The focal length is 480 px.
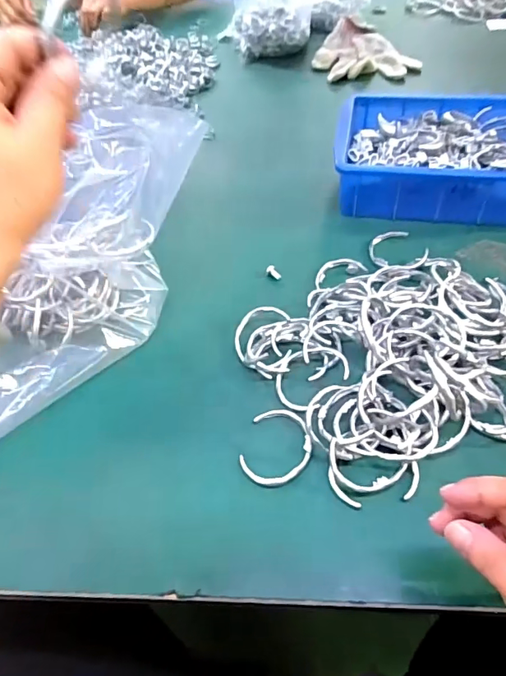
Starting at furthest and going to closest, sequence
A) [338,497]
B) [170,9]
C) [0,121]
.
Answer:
1. [170,9]
2. [338,497]
3. [0,121]

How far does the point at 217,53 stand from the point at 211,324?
65.1 centimetres

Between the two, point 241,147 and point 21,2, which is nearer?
point 241,147

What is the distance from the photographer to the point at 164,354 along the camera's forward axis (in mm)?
474

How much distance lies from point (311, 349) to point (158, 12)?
0.939 metres

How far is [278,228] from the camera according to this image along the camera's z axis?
1.902ft

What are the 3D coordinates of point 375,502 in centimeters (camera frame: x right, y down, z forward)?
(9.3, 12.4, 36.6)

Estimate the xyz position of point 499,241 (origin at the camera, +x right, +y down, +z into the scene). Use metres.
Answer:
(0.289, -0.113, 0.567)

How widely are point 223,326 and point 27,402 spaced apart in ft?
0.634

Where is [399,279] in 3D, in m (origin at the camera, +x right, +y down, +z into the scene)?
(0.146, -0.058, 0.481)

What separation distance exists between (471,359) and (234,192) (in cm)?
37.1

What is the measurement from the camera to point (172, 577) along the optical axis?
344 millimetres

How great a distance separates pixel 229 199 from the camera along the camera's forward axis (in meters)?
0.628

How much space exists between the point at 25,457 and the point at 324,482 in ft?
0.814

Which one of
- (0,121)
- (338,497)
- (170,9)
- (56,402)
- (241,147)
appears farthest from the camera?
(170,9)

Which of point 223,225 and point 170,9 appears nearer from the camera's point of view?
point 223,225

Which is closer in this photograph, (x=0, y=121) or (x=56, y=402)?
(x=0, y=121)

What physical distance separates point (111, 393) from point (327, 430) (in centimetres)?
20.1

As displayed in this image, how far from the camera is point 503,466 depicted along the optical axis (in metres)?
0.376

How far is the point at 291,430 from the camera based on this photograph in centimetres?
40.7

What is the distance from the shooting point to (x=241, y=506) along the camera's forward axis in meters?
0.369

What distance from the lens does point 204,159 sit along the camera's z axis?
0.706m

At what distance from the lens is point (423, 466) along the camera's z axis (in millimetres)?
381
